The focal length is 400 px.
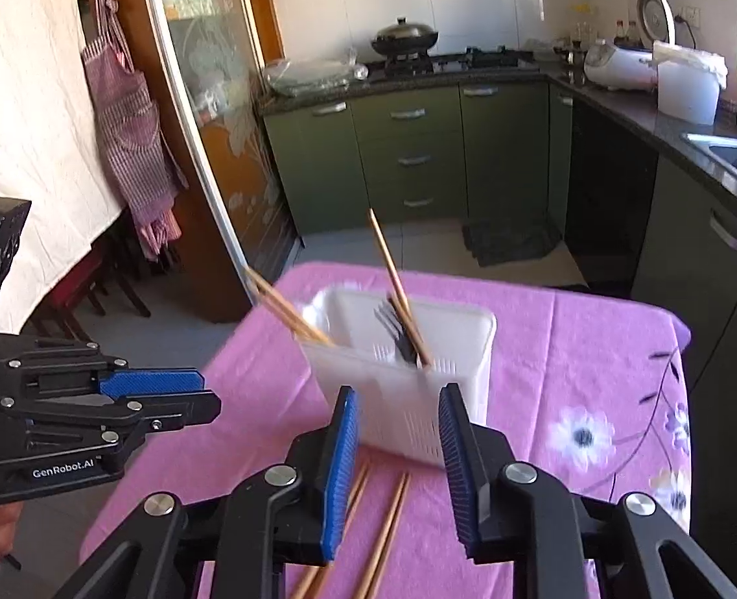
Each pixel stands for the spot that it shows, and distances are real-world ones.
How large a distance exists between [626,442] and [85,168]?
1.492 metres

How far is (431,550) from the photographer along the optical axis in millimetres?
292

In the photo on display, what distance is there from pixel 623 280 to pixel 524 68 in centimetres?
106.1

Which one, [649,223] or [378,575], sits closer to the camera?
[378,575]

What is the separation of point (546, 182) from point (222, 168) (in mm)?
1459

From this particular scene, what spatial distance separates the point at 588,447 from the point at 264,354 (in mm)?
407

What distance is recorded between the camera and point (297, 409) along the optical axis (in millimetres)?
441

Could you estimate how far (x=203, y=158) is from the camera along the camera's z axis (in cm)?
121.1

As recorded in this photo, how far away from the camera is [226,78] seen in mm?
1381

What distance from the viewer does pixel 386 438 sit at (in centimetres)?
35.1

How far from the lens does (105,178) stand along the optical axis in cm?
112.8

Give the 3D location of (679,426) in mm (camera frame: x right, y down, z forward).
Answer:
(323, 133, 308)

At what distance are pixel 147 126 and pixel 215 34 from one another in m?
0.519

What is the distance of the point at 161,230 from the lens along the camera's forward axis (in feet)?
4.400

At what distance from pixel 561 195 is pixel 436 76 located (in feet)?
2.494

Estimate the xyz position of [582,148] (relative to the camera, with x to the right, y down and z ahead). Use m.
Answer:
(0.773, -0.557, 1.234)

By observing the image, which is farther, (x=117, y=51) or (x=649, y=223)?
(x=117, y=51)

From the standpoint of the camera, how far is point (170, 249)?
2.178 m

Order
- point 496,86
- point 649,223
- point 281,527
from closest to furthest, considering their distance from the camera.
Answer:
point 281,527 → point 649,223 → point 496,86

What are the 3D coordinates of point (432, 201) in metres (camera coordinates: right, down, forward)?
(0.305, -0.477, 1.888)

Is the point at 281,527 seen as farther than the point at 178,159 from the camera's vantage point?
No

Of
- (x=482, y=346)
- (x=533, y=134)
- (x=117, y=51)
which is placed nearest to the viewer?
(x=482, y=346)

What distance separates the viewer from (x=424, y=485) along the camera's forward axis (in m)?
0.343
